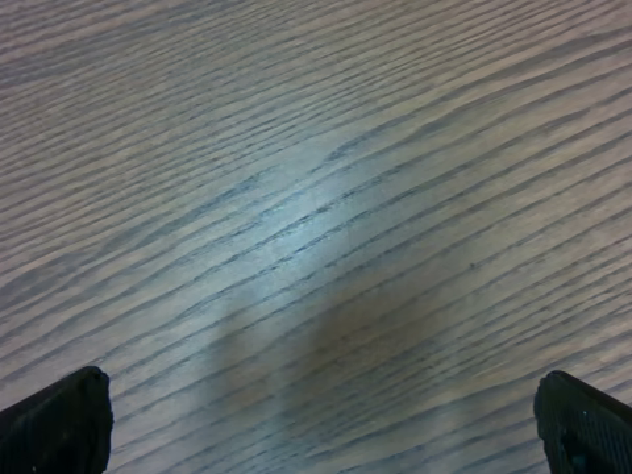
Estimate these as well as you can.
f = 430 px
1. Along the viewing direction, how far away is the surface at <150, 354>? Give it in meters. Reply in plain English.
Looking through the camera, the surface at <150, 354> is about 0.185 meters away.
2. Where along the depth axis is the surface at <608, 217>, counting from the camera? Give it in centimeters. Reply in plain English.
Looking through the camera, the surface at <608, 217> is about 18.1 centimeters away.
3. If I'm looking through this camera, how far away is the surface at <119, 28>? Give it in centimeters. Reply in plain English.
In camera coordinates, the surface at <119, 28> has a depth of 19.9 centimeters.
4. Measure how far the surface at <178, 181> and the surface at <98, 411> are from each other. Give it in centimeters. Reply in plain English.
The distance separating the surface at <178, 181> and the surface at <98, 411> is roughly 11.9 centimeters.
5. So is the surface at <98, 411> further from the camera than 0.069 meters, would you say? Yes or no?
yes
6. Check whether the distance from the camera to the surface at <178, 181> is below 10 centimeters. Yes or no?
no
